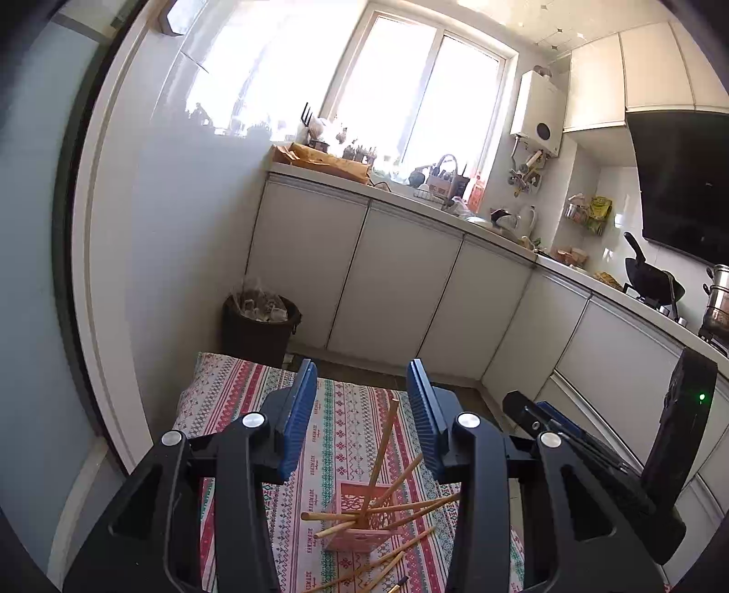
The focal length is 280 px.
### distance camera the patterned tablecloth near [346, 434]
roughly 0.485 m

### how far away is the dark bin near [260, 327] from the camera in this shot
roughly 0.827 m

### Depth reading at the point at [148, 160]?
roughly 0.280 m

### Tell me how much more distant the point at [582, 296] is than the pink lattice holder near [365, 516].
roughly 0.532 m

### What's the range from the camera to the point at [339, 377]?
roughly 1.126 m

### Give the depth of the point at [259, 143] relative to the camera.
roughly 0.729 m

### Need the farther of the point at [264, 440] and the point at [254, 73] from the camera.
the point at [254, 73]

